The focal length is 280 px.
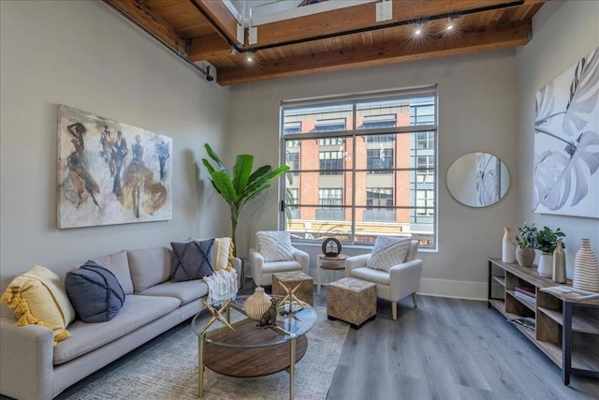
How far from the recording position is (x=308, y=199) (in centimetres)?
524

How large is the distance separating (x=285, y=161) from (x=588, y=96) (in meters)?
4.00

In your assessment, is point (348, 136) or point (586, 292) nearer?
point (586, 292)

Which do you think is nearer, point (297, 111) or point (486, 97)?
point (486, 97)

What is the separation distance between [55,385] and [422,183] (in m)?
4.77

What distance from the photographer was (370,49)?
4250 mm

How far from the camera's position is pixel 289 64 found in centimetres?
468

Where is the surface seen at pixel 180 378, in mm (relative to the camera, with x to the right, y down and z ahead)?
(-945, 1415, 2240)

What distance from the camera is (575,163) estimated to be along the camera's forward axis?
276cm

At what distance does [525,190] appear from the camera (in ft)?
12.4

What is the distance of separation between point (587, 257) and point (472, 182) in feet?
6.44

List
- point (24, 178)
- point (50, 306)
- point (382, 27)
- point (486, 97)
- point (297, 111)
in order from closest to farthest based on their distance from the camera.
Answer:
point (50, 306) < point (24, 178) < point (382, 27) < point (486, 97) < point (297, 111)

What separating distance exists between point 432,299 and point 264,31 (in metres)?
4.40

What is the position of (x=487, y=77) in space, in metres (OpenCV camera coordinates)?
(2.75, -1.80, 4.15)

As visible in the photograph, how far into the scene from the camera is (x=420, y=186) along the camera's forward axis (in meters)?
4.62

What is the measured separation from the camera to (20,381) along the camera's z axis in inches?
71.0

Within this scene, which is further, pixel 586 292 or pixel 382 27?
pixel 382 27

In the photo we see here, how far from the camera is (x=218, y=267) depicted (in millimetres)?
3746

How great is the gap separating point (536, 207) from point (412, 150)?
184 centimetres

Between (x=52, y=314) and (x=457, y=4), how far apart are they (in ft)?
15.1

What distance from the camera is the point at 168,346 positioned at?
275cm

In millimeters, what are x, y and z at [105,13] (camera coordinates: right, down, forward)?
(-2090, -2004, 3045)

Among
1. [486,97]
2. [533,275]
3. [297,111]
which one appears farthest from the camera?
[297,111]
